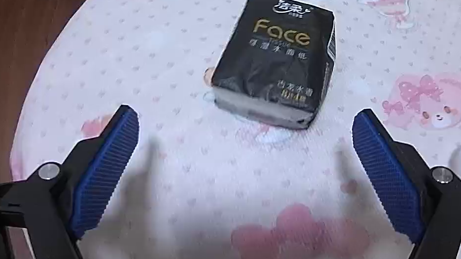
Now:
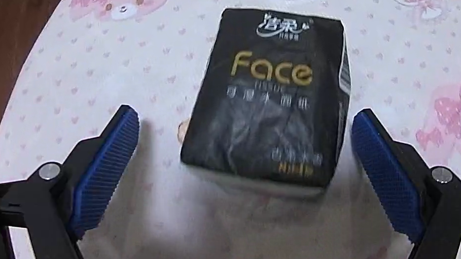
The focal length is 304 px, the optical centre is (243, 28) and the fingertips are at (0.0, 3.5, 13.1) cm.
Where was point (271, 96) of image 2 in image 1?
[280, 48]
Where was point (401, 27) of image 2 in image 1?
[379, 30]
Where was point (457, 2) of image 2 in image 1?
[428, 21]
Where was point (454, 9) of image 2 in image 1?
[424, 25]
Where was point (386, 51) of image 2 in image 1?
[365, 44]
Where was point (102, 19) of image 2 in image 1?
out of view
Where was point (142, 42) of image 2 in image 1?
[181, 11]
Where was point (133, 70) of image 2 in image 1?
[173, 30]
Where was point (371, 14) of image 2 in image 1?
[356, 18]
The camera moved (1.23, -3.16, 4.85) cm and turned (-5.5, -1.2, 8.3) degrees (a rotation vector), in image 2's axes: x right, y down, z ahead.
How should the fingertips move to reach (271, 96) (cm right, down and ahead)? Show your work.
Same point in image 1: (280, 48)
Lens distortion: small
Without the rotation = (280, 48) rotated by (5.5, 1.2, -8.3) degrees = (287, 13)
Parallax in y = 13 − 96 = -83 px
Pixels from centre = 13 − 28 = -15 px
Depth = (focal length × move down − pixels from centre × move ahead) ÷ parallax = (304 × (-3.16) − (-15) × 4.85) ÷ (-83) = (-960.64 − (-72.75)) ÷ (-83) = -887.89 ÷ (-83) = 10.7 cm
Right of the camera = (x − centre x) × depth ÷ focal length = (271 − 243) × 10.7 ÷ 304 = 1.0 cm
Down from the camera = (y − centre y) × depth ÷ focal length = (96 − 28) × 10.7 ÷ 304 = 2.4 cm
Offset = (right, down, depth) − fingertips = (1.0, 2.4, 10.7) − (0.0, 3.5, 13.1) = (1.0, -1.1, -2.4) cm
Would closing now pinch that exact spot? maybe
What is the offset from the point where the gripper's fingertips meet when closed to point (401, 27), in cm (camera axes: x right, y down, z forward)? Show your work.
Same point in image 1: (379, 30)
Lens distortion: large, but it mostly cancels out here
Without the rotation = (379, 30) rotated by (5.5, 1.2, -8.3) degrees = (384, -20)
Parallax in y = -20 − 27 = -47 px
Pixels from centre = -20 − 28 = -48 px
Depth = (focal length × move down − pixels from centre × move ahead) ÷ parallax = (304 × (-3.16) − (-48) × 4.85) ÷ (-47) = (-960.64 − (-232.8)) ÷ (-47) = -727.84 ÷ (-47) = 15.5 cm
Right of the camera ≈ 8.9 cm
Down from the camera ≈ -0.1 cm
Offset = (right, down, depth) − fingertips = (8.9, -0.1, 15.5) − (0.0, 3.5, 13.1) = (8.9, -3.6, 2.4) cm
Would closing now pinch that exact spot? no
